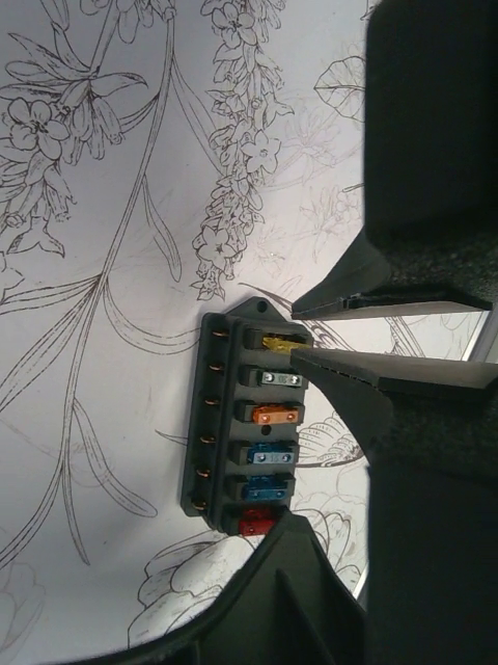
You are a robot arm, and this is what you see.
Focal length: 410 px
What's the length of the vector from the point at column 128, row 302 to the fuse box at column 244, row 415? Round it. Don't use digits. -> seven centimetres
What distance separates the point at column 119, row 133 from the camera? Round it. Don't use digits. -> seventeen centimetres
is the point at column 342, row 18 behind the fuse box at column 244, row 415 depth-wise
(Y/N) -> Y
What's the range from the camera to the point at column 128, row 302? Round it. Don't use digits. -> eighteen centimetres
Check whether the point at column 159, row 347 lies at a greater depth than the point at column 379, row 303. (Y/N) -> Y
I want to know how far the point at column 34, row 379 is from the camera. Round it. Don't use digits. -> sixteen centimetres
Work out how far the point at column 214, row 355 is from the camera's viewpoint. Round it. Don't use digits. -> eighteen centimetres
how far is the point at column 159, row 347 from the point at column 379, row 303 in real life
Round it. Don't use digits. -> thirteen centimetres
